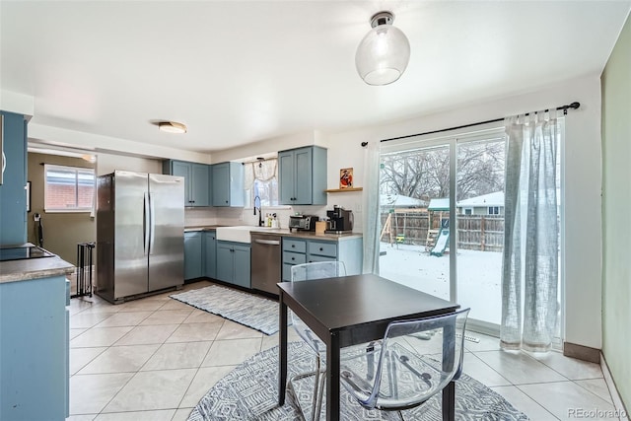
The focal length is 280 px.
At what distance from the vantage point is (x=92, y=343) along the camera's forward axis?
100.0 inches

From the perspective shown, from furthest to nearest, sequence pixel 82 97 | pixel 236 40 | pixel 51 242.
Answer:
pixel 51 242 > pixel 82 97 > pixel 236 40

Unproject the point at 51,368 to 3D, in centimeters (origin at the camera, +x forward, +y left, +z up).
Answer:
(145, 137, -82)

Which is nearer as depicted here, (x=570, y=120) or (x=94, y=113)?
(x=570, y=120)

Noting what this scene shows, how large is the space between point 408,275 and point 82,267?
4556 mm

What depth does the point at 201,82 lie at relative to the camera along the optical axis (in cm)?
235

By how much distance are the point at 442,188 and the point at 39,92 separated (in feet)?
13.2

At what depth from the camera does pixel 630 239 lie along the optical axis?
61.9 inches

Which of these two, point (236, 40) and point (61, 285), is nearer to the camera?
point (61, 285)

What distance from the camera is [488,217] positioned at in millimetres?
2795

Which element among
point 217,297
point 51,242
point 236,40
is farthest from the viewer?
point 51,242

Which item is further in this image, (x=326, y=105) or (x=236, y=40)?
(x=326, y=105)

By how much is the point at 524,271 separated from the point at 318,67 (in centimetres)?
243

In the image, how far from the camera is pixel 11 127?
100 inches

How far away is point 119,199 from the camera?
12.0ft

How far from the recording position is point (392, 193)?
347cm

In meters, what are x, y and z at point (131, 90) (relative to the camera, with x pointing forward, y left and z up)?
(2.49, 1.64, 1.07)

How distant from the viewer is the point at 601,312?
7.18ft

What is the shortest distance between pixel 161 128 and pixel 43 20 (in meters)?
1.87

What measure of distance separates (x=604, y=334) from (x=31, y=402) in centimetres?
369

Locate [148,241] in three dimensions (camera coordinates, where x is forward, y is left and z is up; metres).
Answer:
(3.89, 2.33, -0.43)

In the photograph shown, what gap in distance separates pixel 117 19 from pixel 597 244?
12.0ft

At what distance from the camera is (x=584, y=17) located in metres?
1.56
